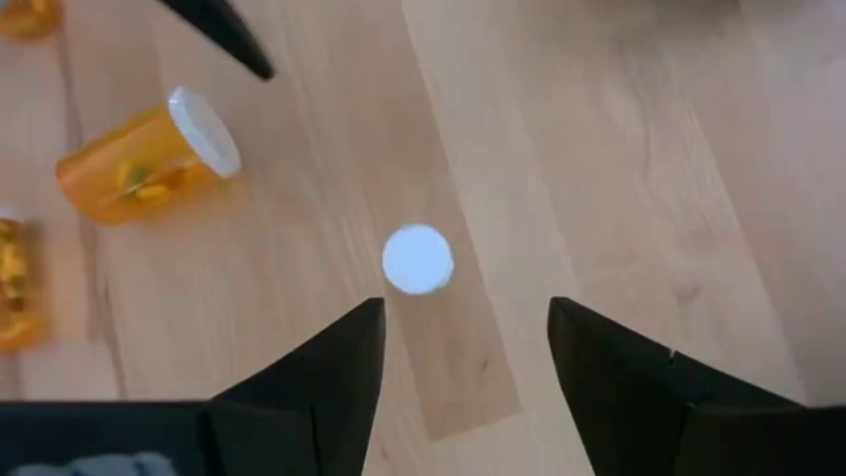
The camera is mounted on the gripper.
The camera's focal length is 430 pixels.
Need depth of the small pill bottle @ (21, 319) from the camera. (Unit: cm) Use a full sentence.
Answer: Seen from the camera, the small pill bottle @ (21, 319) lies at a depth of 20.8 centimetres.
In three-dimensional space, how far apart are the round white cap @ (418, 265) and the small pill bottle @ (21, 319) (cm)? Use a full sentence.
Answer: The vector from the round white cap @ (418, 265) to the small pill bottle @ (21, 319) has a length of 20.3 centimetres.
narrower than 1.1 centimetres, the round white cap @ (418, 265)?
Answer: nope
